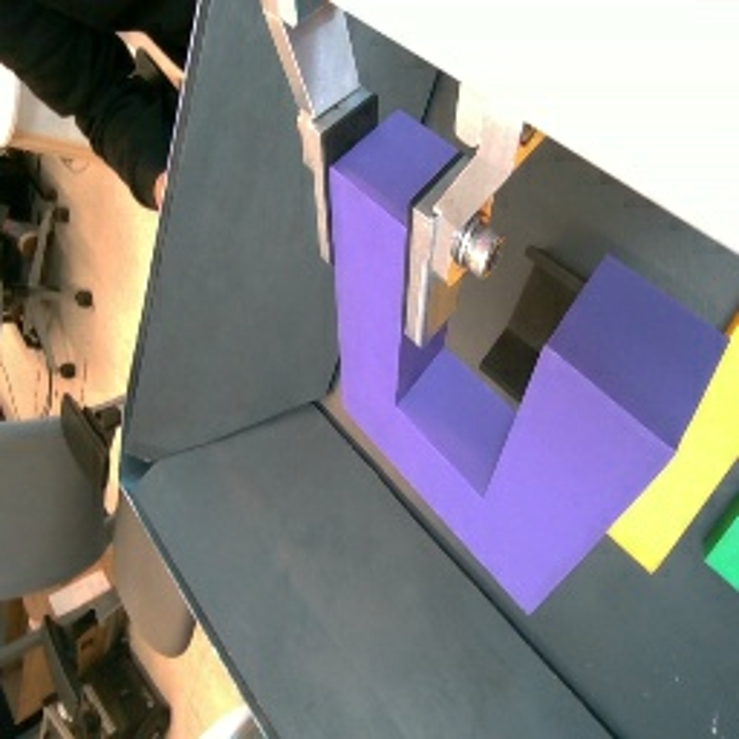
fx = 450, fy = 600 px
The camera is 410 mm above the tabletop.
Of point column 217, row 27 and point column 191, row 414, point column 191, row 414 is lower.
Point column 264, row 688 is 139 mm above the tabletop.
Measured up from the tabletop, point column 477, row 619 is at 19 mm.
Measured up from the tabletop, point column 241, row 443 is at 61 mm.
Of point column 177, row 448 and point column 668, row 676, point column 177, row 448 is higher.
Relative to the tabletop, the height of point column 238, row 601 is 124 mm.
